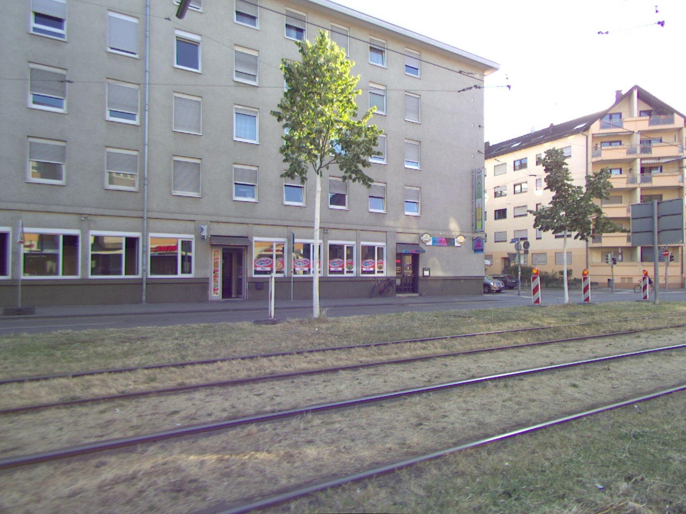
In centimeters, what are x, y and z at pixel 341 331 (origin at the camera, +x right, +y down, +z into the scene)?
(-3, 161, 949)

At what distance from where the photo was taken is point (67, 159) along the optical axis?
17.0 meters

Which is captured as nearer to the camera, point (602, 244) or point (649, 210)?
point (649, 210)

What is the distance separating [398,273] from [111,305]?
14.8 metres

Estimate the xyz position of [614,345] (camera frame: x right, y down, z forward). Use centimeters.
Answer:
(525, 164, 791)

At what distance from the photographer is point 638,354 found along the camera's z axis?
7.04m

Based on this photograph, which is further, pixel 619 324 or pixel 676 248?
pixel 676 248

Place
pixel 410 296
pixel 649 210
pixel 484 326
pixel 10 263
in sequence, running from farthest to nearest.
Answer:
pixel 410 296
pixel 649 210
pixel 10 263
pixel 484 326

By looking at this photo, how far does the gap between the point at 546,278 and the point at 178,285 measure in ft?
122

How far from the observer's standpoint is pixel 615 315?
41.7ft

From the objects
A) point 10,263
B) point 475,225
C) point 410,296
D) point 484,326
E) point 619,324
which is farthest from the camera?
point 475,225

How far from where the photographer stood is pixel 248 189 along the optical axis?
22405 mm

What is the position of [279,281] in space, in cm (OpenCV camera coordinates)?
(-314, 117, 2110)

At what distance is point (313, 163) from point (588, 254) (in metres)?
40.8

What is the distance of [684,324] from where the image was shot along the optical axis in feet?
35.8

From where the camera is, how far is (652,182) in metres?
39.4

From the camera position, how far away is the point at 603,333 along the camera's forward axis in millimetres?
9416

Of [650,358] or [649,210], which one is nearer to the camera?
[650,358]

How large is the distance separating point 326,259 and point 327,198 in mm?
3112

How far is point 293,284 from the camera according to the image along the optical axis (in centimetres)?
2144

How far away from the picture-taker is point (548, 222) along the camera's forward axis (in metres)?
14.8

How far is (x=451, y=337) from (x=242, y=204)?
1394 centimetres

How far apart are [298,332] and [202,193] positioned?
12.2 m
